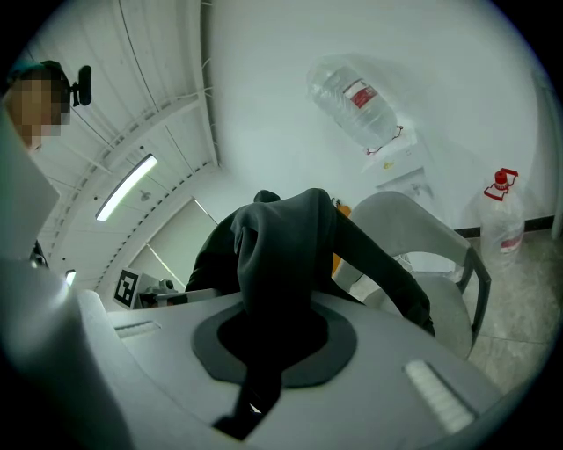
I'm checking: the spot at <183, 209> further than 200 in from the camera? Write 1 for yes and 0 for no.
0
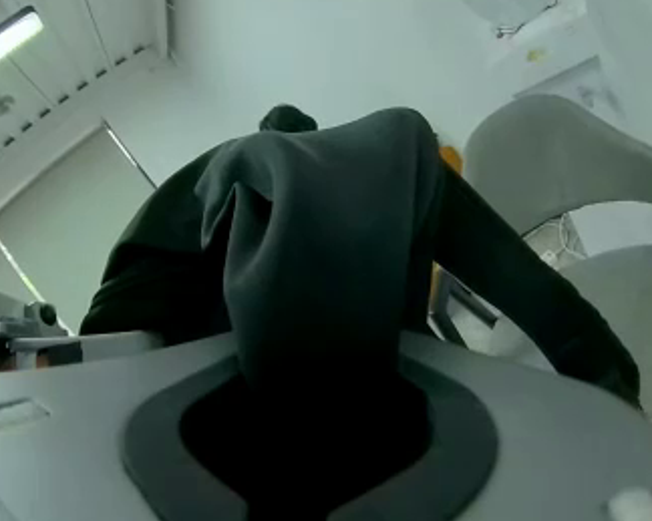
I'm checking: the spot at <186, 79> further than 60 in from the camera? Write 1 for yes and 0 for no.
1
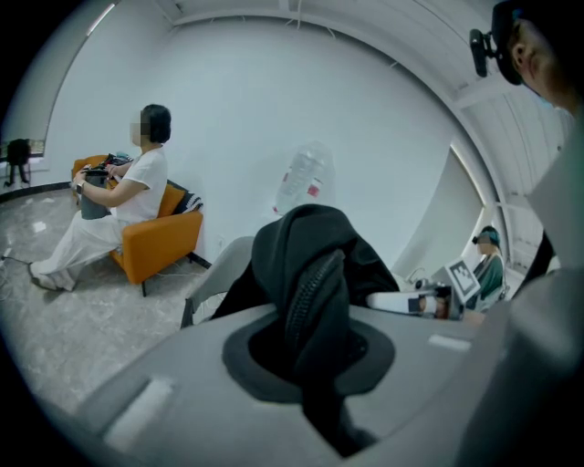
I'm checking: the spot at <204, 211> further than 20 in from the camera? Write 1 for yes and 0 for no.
1
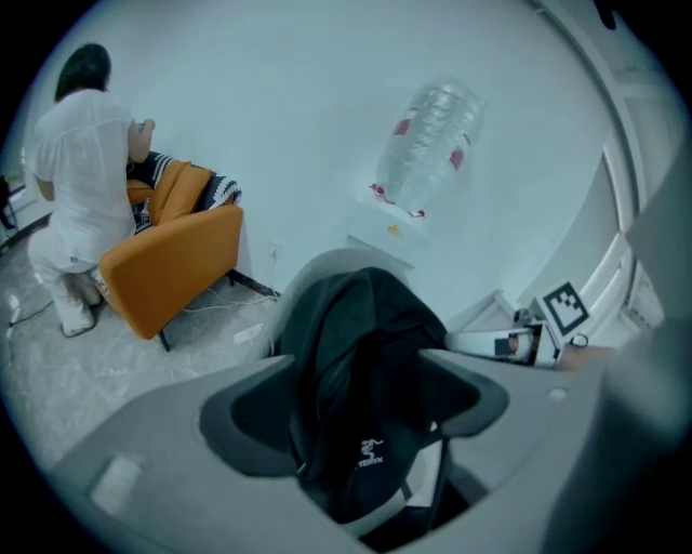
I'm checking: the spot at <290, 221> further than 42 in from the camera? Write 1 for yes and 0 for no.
0
